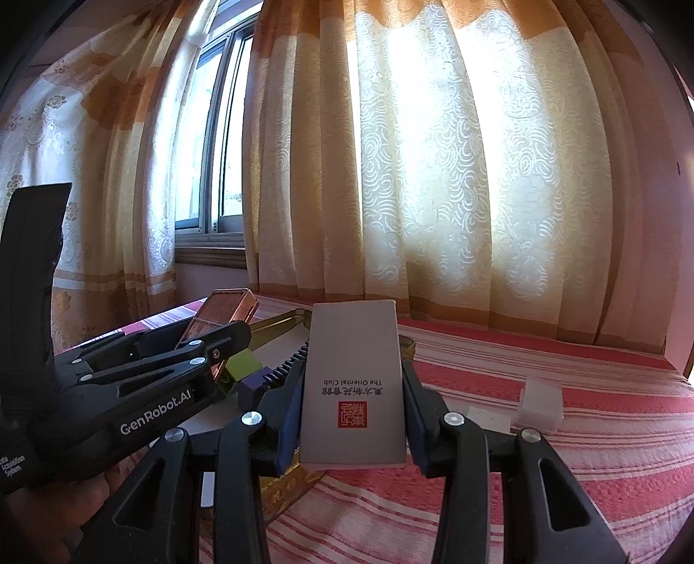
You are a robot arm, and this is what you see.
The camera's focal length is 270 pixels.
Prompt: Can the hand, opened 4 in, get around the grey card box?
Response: Yep

